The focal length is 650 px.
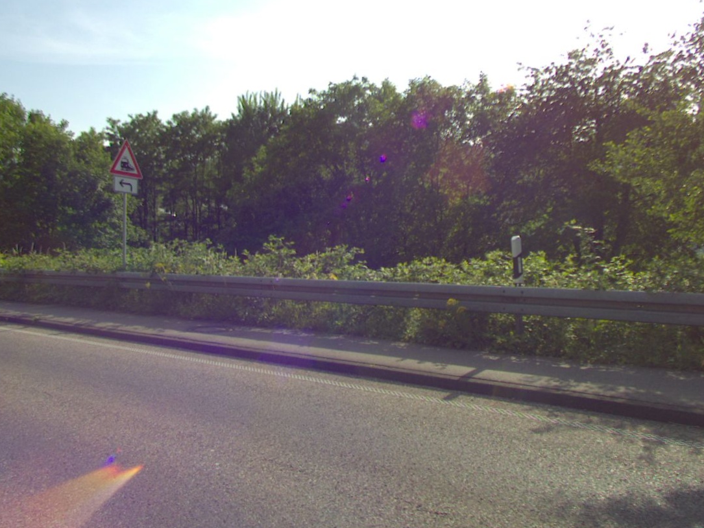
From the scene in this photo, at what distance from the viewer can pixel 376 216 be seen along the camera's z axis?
121 feet

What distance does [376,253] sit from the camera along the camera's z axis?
33.0 meters

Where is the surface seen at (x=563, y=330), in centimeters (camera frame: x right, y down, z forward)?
(235, 71, 746)

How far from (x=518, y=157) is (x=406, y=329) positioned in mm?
24487

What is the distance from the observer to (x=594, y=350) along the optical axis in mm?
7240

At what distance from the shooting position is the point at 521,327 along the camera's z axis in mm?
7752

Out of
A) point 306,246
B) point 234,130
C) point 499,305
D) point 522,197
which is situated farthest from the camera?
point 234,130

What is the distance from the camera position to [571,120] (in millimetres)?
29960

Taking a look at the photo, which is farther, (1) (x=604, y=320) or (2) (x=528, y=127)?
(2) (x=528, y=127)

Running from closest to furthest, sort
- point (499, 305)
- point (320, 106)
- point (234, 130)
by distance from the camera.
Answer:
point (499, 305), point (320, 106), point (234, 130)

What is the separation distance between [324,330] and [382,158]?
26.2 metres

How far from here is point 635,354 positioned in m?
6.92

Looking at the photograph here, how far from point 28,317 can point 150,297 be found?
2341mm

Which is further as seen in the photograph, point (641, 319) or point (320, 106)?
point (320, 106)

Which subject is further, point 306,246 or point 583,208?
point 306,246

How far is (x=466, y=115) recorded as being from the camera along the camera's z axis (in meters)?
33.6

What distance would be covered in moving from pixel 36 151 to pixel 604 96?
107 feet

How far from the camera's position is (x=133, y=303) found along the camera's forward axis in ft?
39.8

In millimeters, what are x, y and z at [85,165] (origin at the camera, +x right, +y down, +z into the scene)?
(-17488, -6267, 41039)

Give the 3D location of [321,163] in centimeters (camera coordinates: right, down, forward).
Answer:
(-200, -630, 4148)

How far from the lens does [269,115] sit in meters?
66.0

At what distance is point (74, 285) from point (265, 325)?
570 cm

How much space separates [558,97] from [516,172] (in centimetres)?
408
